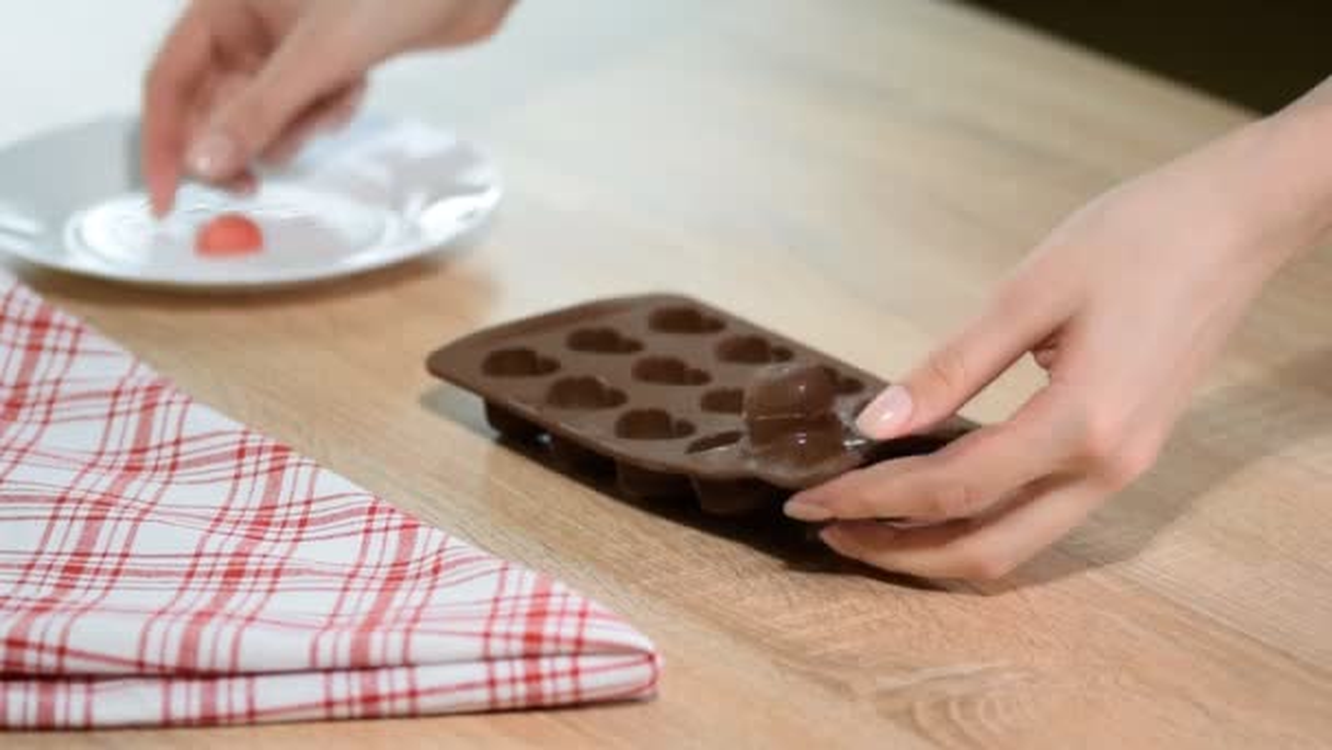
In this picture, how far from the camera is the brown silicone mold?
101.3 cm

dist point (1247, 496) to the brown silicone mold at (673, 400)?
19.6 cm

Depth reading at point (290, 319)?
116.9 cm

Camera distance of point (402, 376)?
111.5 cm

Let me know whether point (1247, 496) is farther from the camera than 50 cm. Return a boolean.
True

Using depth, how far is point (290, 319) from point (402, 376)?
7.4 cm

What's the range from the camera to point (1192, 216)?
93.5 cm

